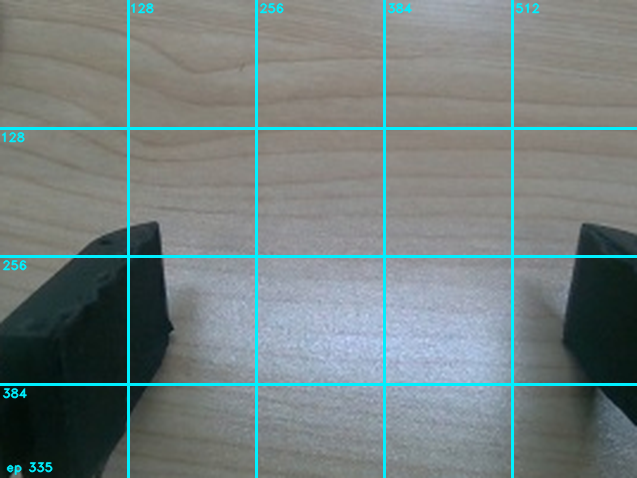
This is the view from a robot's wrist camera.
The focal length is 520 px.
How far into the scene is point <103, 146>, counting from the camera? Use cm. 12.6 cm
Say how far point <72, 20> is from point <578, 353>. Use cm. 15.3 cm
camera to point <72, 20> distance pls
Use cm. 14.5 cm
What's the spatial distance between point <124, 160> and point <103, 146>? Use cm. 0.7 cm
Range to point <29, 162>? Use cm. 12.4 cm
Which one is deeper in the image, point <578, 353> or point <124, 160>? point <124, 160>
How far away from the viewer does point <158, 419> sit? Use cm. 9.8 cm
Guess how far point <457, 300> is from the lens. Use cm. 10.8 cm
